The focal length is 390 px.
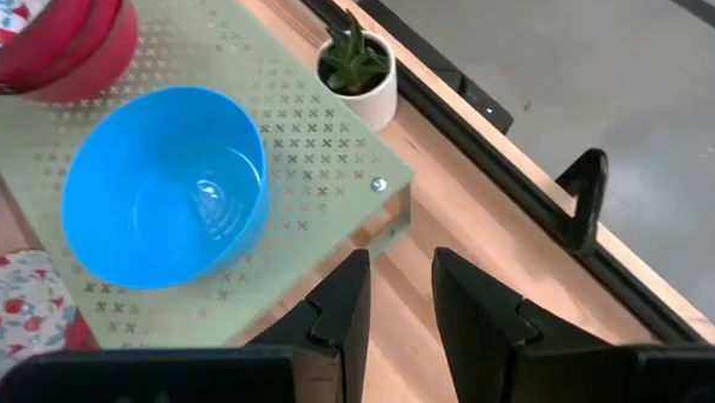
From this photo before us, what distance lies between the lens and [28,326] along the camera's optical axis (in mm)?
385

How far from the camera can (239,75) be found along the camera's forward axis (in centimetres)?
29.1

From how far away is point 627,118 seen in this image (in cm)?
123.1

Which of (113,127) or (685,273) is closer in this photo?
(113,127)

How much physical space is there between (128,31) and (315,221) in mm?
183

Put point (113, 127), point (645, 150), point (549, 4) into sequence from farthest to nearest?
point (549, 4) > point (645, 150) > point (113, 127)

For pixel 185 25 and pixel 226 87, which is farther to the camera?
pixel 185 25

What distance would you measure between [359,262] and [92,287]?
239 millimetres

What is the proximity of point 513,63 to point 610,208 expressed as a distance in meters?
0.578

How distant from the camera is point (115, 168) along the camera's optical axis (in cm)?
24.8

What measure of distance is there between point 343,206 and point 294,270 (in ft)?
0.163

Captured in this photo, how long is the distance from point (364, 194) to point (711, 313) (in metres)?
1.290

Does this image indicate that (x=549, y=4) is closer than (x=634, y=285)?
No

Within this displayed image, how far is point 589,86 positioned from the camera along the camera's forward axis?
4.202ft

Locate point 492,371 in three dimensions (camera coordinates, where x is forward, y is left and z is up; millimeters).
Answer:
(66, -23, -29)

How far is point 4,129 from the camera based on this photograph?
30.5 centimetres

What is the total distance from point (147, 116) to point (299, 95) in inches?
3.87

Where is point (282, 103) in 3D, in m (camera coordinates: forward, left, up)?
(0.279, 0.053, 0.070)

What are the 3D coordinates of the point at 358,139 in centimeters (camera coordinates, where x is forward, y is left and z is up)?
(26.3, -0.1, 4.2)

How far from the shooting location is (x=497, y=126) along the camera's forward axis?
2.529 ft

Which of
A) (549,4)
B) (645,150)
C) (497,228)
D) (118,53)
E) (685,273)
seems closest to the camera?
(118,53)

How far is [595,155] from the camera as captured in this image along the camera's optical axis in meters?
0.339

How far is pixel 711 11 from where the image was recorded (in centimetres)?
129.7
